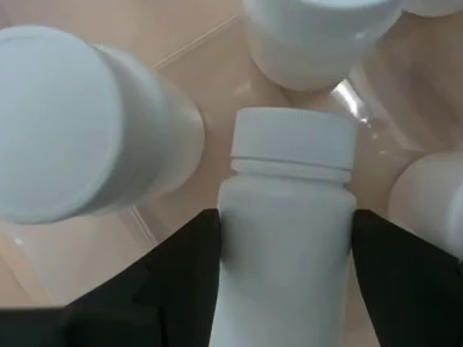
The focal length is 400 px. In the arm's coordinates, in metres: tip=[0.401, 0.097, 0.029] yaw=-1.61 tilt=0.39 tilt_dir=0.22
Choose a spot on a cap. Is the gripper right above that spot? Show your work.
Cap: at (285, 135)
Spot straight below the gripper: (288, 226)
Gap right in the picture ≈ 0.000 m
Gap up in the picture ≈ 0.025 m
Picture right, in the arm's axes = (cos(yaw), sin(yaw)) = (cos(-1.61), sin(-1.61)) = (-0.039, -0.999)
Picture up, in the arm's axes = (-sin(yaw), cos(yaw)) = (0.999, -0.039)
Move = gap right × picture right + gap up × picture up = 0.000 × (-0.039, -0.999) + 0.025 × (0.999, -0.039) = (0.025, -0.001) m
Target = tip + move = (0.401, 0.097) + (0.025, -0.001) = (0.426, 0.096) m
Distance to move = √(0.025² + (-0.001)²) = 0.025 m
Lined up (within 0.02 m)? 0.025 ≥ 0.02, so no
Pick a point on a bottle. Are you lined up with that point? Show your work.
Bottle: at (288, 203)
Spot straight below the gripper: (288, 226)
Gap right in the picture ≈ 0.001 m
Gap up in the picture ≈ 0.007 m
Picture right, in the arm's axes = (cos(yaw), sin(yaw)) = (cos(-1.61), sin(-1.61)) = (-0.039, -0.999)
Picture up, in the arm's axes = (-sin(yaw), cos(yaw)) = (0.999, -0.039)
Move = gap right × picture right + gap up × picture up = 0.001 × (-0.039, -0.999) + 0.007 × (0.999, -0.039) = (0.007, -0.001) m
Target = tip + move = (0.401, 0.097) + (0.007, -0.001) = (0.408, 0.096) m
Distance to move = √(0.007² + (-0.001)²) = 0.007 m
Lined up (within 0.02 m)? 0.007 < 0.02, so yes
